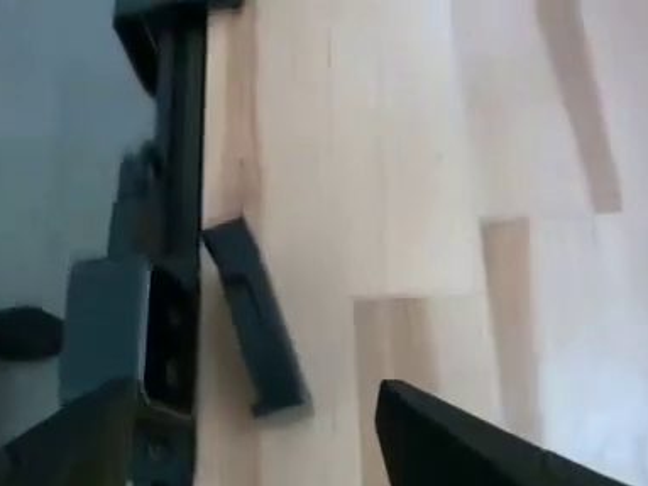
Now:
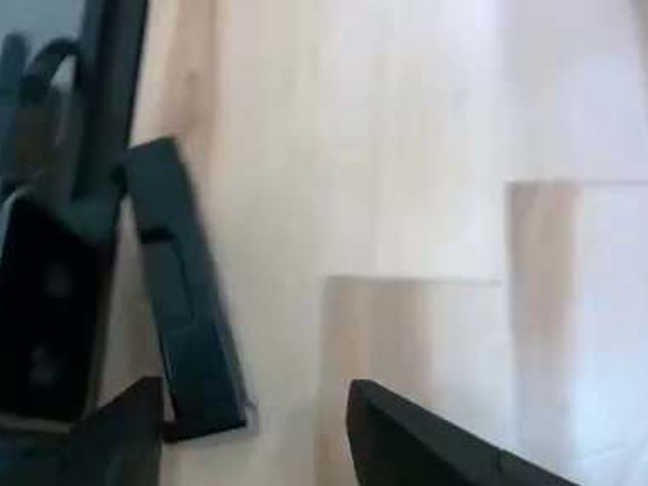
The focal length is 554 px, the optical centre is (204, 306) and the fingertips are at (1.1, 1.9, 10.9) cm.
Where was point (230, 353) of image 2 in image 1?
[291, 356]
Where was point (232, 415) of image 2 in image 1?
[296, 396]
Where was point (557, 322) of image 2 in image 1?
[525, 326]
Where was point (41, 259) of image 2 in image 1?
[164, 305]
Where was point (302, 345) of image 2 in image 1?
[341, 347]
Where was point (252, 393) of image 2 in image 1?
[307, 385]
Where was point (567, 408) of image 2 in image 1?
[537, 388]
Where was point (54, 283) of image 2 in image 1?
[172, 319]
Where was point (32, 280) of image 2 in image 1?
[162, 319]
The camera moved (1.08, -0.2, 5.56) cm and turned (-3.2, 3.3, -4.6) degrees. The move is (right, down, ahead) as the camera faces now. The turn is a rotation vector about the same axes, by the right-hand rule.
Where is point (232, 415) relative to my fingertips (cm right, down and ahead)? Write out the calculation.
Match in image 1: (296, 396)
Lens distortion: small
Corrected for the turn = (296, 396) rotated by (3.2, -3.3, 4.6) degrees = (257, 370)
Disparity in y = 370 - 415 = -45 px
Pixels from centre = 370 - 306 = 64 px
Depth = (focal length * move down - pixels from centre * move ahead) / disparity = (554 * (-0.2) - 64 * 5.56) / (-45) = (-110.8 - 355.84) / (-45) = -466.64 / (-45) = 10.4 cm
Right of the camera = (x - centre x) * depth / focal length = (232 - 204) * 10.4 / 554 = 0.5 cm
Down from the camera = (y - centre y) * depth / focal length = (415 - 306) * 10.4 / 554 = 2.0 cm
Offset = (right, down, depth) - fingertips = (0.5, 2.0, 10.4) - (1.1, 1.9, 10.9) = (-0.6, 0.1, -0.5) cm
Is that point where the fingertips would close? yes
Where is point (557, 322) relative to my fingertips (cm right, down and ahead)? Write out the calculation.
Match in image 1: (525, 326)
Lens distortion: small
Corrected for the turn = (525, 326) rotated by (3.2, -3.3, 4.6) degrees = (482, 319)
Disparity in x = 482 - 557 = -75 px
Pixels from centre = 482 - 204 = 278 px
Depth = (focal length * move right - pixels from centre * move ahead) / disparity = (554 * 1.08 - 278 * 5.56) / (-75) = (598.32 - 1545.68) / (-75) = -947.36 / (-75) = 12.6 cm
Right of the camera = (x - centre x) * depth / focal length = (557 - 204) * 12.6 / 554 = 8.0 cm
Down from the camera = (y - centre y) * depth / focal length = (322 - 306) * 12.6 / 554 = 0.4 cm
Offset = (right, down, depth) - fingertips = (8.0, 0.4, 12.6) - (1.1, 1.9, 10.9) = (6.9, -1.5, 1.7) cm
Is that point where the fingertips would close? no
